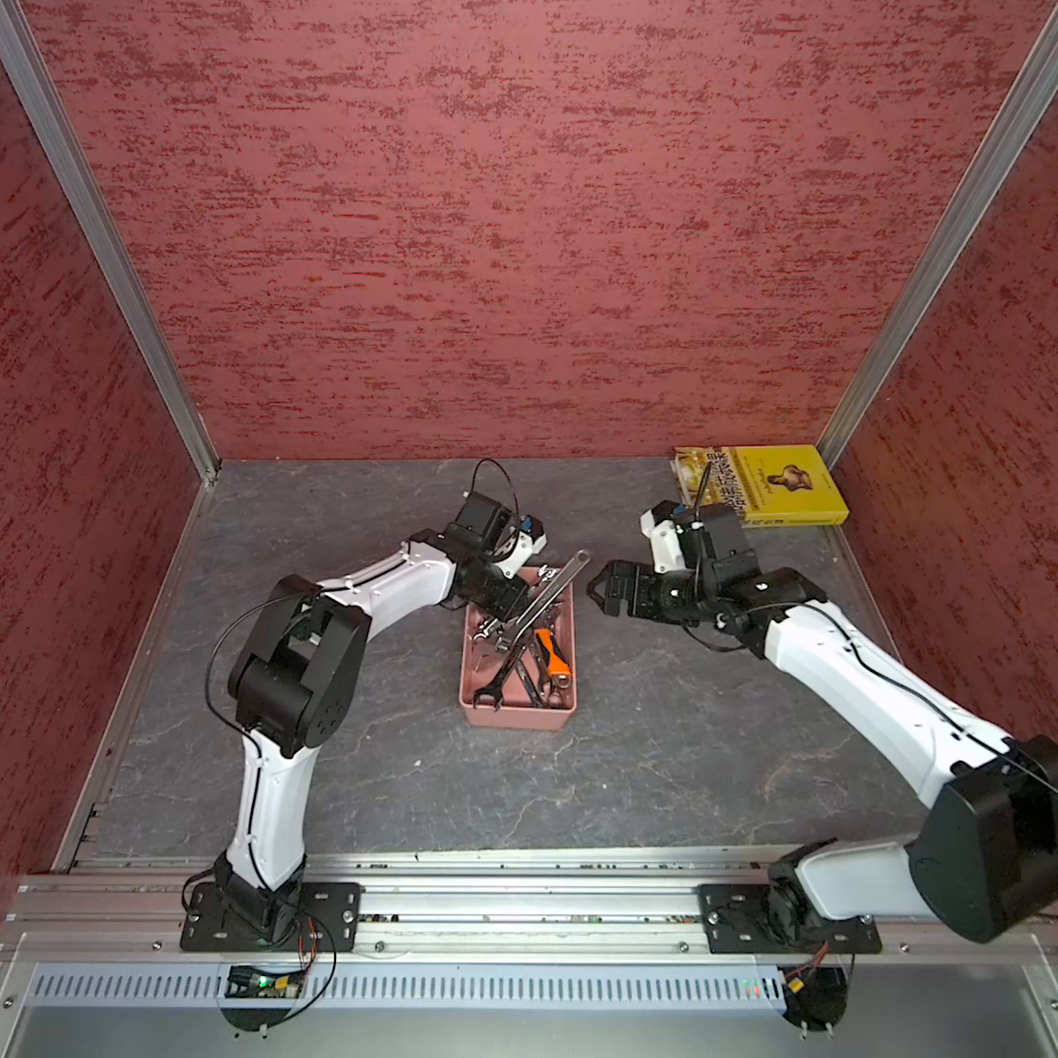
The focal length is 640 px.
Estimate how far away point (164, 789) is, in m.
0.852
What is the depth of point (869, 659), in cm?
51.7
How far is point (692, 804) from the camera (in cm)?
84.6
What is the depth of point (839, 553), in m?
1.162
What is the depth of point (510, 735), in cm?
90.0
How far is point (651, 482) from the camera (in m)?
1.213
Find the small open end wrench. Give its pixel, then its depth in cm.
(411, 691), 94.6 cm
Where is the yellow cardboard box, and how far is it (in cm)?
(776, 488), 115.8 cm
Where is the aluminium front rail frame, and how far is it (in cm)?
(514, 951), 74.6 cm
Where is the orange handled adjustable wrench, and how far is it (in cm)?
(557, 663), 89.3 cm
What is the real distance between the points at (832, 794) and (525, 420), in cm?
75.7
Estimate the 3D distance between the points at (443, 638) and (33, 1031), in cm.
64.6
